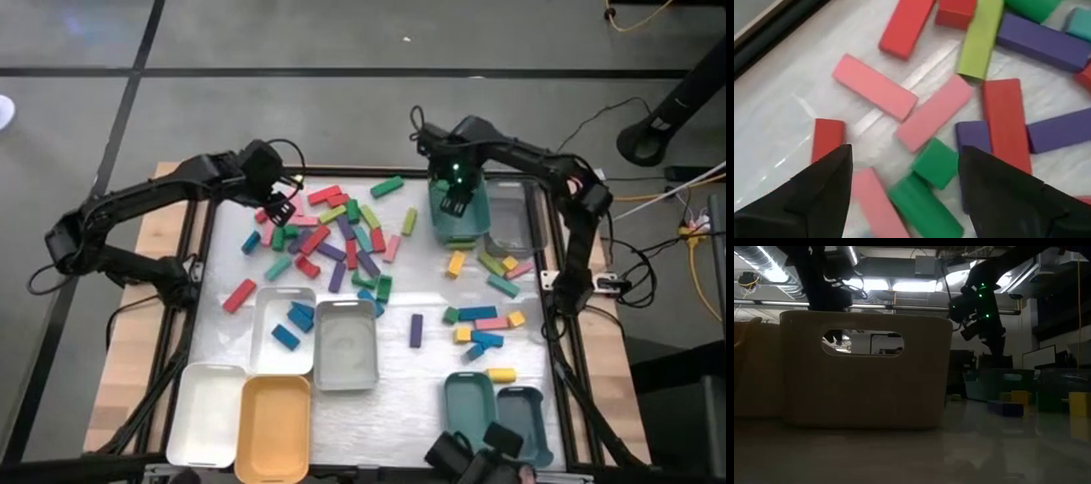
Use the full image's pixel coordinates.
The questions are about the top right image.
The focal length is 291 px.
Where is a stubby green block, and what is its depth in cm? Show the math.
Location: (937, 163)
Edge pixels: (920, 151), (954, 175)
Apparent size = sqrt((954 - 920)**2 + (175 - 151)**2) = 42 px
Real size ~ 3.1 cm
Depth = focal length * real size / apparent size = 291 * 3.1 / 42 = 21.5 cm
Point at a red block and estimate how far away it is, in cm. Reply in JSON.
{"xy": [913, 9], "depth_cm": 25.8}
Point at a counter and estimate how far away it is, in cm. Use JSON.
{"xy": [760, 125], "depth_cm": 27.2}
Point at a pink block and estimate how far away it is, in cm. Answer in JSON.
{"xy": [874, 86], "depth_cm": 25.1}
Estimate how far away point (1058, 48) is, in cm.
24.2
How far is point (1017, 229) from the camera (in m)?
0.07
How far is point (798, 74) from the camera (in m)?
0.28
